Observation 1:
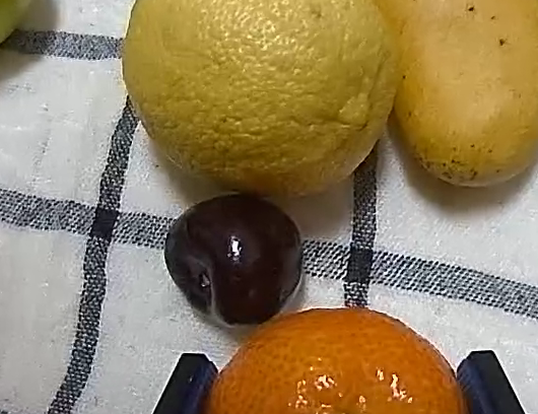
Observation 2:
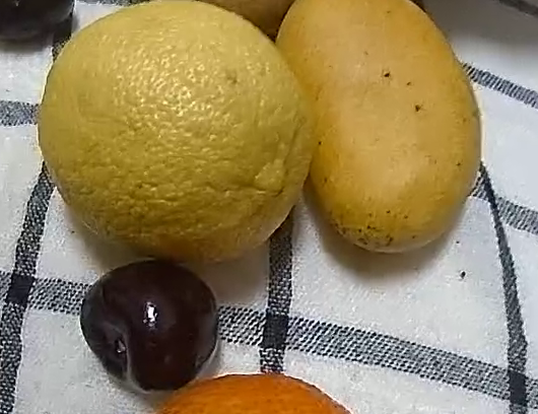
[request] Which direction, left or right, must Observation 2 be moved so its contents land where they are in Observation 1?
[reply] right
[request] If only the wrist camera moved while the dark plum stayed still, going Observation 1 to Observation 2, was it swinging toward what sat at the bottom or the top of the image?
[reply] the top
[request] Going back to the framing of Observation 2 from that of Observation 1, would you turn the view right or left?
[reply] right
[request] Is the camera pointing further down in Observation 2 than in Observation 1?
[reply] no
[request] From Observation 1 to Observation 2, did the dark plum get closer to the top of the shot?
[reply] no
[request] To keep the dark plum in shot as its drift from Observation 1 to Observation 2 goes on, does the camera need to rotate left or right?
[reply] left
